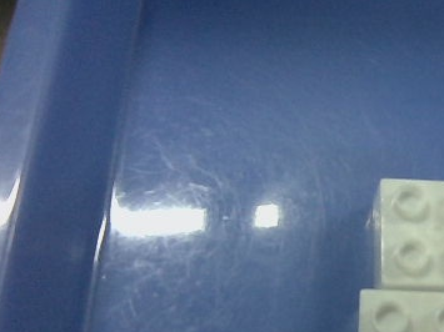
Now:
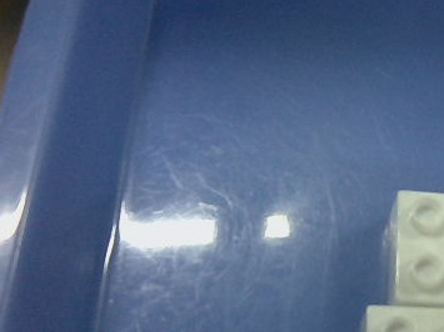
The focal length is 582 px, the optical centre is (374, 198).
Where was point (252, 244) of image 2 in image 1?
[241, 223]
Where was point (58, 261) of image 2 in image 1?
[52, 238]
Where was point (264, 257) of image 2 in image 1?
[253, 236]
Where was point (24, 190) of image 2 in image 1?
[19, 170]
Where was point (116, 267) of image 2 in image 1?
[109, 245]
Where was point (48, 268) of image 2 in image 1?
[43, 245]
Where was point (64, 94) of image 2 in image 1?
[57, 75]
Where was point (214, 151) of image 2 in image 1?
[204, 134]
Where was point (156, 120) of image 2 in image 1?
[148, 103]
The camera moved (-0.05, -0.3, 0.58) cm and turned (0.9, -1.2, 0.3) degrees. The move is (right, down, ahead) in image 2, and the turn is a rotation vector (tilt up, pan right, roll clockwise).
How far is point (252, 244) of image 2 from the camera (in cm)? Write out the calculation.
Match in image 1: (241, 223)
Lens distortion: small
Corrected for the turn = (241, 223) rotated by (-0.9, 1.2, -0.3) degrees = (254, 233)
Parallax in y = 233 - 244 = -11 px
Pixels from centre = 233 - 198 = 35 px
Depth = (focal length * move down - pixels from centre * move ahead) / parallax = (582 * (-0.3) - 35 * 0.58) / (-11) = (-174.6 - 20.3) / (-11) = -194.9 / (-11) = 17.7 cm
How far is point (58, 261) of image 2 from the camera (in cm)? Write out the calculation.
Match in image 1: (52, 238)
Lens distortion: small
Corrected for the turn = (52, 238) rotated by (-0.9, 1.2, -0.3) degrees = (68, 248)
Parallax in y = 248 - 261 = -13 px
Pixels from centre = 248 - 198 = 50 px
Depth = (focal length * move down - pixels from centre * move ahead) / parallax = (582 * (-0.3) - 50 * 0.58) / (-13) = (-174.6 - 29) / (-13) = -203.6 / (-13) = 15.7 cm
